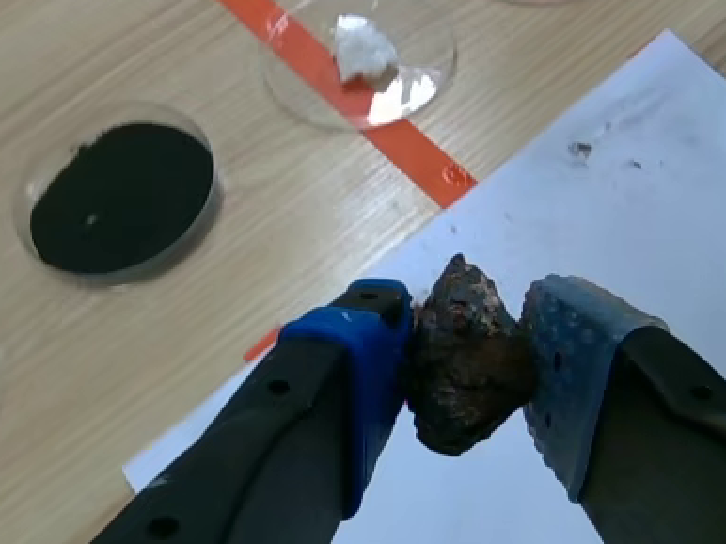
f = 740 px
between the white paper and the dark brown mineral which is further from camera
the white paper
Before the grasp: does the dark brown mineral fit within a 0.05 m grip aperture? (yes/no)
yes
